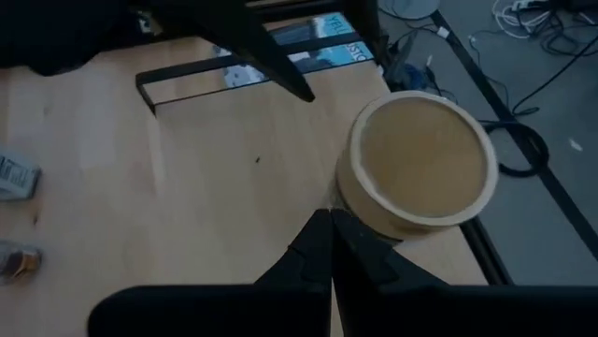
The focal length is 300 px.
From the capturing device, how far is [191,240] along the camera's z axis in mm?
349

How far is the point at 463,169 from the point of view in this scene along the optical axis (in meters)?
0.119

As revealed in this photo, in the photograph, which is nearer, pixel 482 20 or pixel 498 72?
pixel 498 72

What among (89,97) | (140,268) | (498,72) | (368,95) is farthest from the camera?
(498,72)

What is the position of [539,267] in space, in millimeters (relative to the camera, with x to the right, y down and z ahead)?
(906, 374, 1144)

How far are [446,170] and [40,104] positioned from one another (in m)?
0.514

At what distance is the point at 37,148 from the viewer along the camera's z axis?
0.384m

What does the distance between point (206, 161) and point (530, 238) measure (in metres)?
1.393

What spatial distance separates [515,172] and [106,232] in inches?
58.59

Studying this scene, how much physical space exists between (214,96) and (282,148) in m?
0.074

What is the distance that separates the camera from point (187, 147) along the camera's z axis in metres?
0.235

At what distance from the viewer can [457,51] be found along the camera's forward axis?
5.169ft

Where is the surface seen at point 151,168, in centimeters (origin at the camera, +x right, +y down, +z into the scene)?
(-18.9, -0.1, 38.2)

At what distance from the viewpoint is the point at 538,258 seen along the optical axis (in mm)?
1157

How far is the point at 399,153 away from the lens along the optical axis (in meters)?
0.123

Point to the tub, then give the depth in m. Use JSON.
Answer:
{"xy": [421, 164], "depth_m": 0.122}

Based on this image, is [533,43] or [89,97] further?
[533,43]

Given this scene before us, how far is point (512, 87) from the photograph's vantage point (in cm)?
149.8
